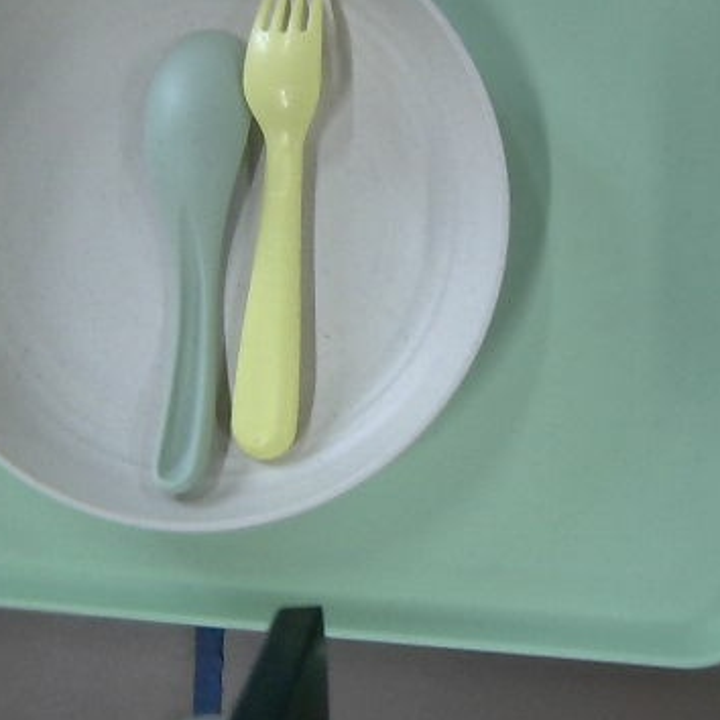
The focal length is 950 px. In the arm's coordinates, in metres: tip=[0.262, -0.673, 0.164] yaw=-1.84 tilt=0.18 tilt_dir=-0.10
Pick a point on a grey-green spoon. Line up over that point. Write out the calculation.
Grey-green spoon: pixel (194, 131)
Spot straight below the gripper: (523, 511)
Gap right in the picture ≈ -0.102 m
Gap up in the picture ≈ 0.126 m
Picture right, in the arm's axes = (cos(yaw), sin(yaw)) = (cos(-1.84), sin(-1.84)) = (-0.266, -0.964)
Picture up, in the arm's axes = (-sin(yaw), cos(yaw)) = (0.964, -0.266)
Move = gap right · picture right + gap up · picture up = -0.102 · (-0.266, -0.964) + 0.126 · (0.964, -0.266) = (0.149, 0.065) m
New position = tip + move = (0.262, -0.673) + (0.149, 0.065) = (0.411, -0.608) m
Distance to move = √(0.149² + 0.065²) = 0.163 m
Lined up before the move (within 0.02 m)? 0.163 ≥ 0.02, so no
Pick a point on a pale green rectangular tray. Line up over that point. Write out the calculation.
Pale green rectangular tray: pixel (596, 505)
Spot straight below the gripper: (523, 511)
Gap right in the picture ≈ 0.024 m
Gap up in the picture ≈ 0.002 m
Picture right, in the arm's axes = (cos(yaw), sin(yaw)) = (cos(-1.84), sin(-1.84)) = (-0.266, -0.964)
Picture up, in the arm's axes = (-sin(yaw), cos(yaw)) = (0.964, -0.266)
Move = gap right · picture right + gap up · picture up = 0.024 · (-0.266, -0.964) + 0.002 · (0.964, -0.266) = (-0.004, -0.024) m
New position = tip + move = (0.262, -0.673) + (-0.004, -0.024) = (0.258, -0.697) m
Distance to move = √((-0.004)² + (-0.024)²) = 0.024 m
Lined up before the move (within 0.02 m)? 0.024 ≥ 0.02, so no
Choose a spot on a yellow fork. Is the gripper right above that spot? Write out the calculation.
Yellow fork: pixel (285, 47)
Spot straight below the gripper: (523, 511)
Gap right in the picture ≈ -0.072 m
Gap up in the picture ≈ 0.151 m
Picture right, in the arm's axes = (cos(yaw), sin(yaw)) = (cos(-1.84), sin(-1.84)) = (-0.266, -0.964)
Picture up, in the arm's axes = (-sin(yaw), cos(yaw)) = (0.964, -0.266)
Move = gap right · picture right + gap up · picture up = -0.072 · (-0.266, -0.964) + 0.151 · (0.964, -0.266) = (0.165, 0.029) m
New position = tip + move = (0.262, -0.673) + (0.165, 0.029) = (0.427, -0.644) m
Distance to move = √(0.165² + 0.029²) = 0.168 m
Lined up (within 0.02 m)? 0.168 ≥ 0.02, so no
